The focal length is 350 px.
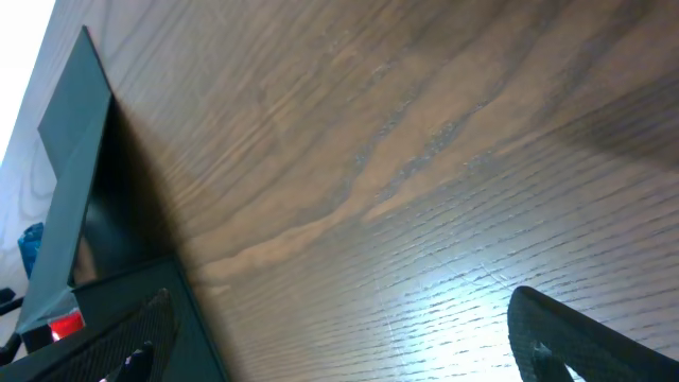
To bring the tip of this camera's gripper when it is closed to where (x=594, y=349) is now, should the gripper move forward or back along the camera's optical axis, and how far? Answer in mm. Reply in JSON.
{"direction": "back", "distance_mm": 32}

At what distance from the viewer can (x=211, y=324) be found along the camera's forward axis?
29.4cm

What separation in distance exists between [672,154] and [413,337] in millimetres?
138

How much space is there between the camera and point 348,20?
6.98 inches

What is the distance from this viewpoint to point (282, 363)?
0.824 feet

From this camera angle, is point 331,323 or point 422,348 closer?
point 422,348

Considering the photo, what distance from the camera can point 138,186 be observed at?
1.066ft

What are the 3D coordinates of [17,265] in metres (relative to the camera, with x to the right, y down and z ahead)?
(-0.576, 0.138, 0.616)

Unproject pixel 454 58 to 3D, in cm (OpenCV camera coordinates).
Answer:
(5.2, -5.8, 15.2)

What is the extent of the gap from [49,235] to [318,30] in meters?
0.361

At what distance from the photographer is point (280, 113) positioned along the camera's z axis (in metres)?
0.213

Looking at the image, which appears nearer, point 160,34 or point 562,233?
point 562,233

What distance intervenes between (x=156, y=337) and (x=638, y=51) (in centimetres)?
17.7

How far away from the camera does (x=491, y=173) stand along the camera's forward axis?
15.2 centimetres

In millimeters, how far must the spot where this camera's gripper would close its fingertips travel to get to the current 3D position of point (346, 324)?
127

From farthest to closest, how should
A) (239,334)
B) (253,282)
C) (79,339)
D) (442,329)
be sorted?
(239,334), (253,282), (442,329), (79,339)

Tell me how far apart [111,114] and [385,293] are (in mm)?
311

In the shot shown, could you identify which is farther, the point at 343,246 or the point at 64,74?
the point at 64,74

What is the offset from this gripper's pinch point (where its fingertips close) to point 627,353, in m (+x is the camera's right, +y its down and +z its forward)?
(0.052, -0.006, -0.034)

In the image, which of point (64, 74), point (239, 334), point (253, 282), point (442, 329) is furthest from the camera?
point (64, 74)

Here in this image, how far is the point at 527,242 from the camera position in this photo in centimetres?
14.8

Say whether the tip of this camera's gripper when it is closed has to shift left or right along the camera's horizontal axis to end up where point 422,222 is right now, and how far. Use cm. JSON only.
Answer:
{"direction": "right", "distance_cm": 4.4}

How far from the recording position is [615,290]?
0.133 metres

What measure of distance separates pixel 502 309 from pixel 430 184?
6.7 cm

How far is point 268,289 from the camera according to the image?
0.807ft

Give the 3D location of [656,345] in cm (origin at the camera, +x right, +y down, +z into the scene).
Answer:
(12.1, 5.9, 13.0)

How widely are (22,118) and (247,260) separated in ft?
1.510
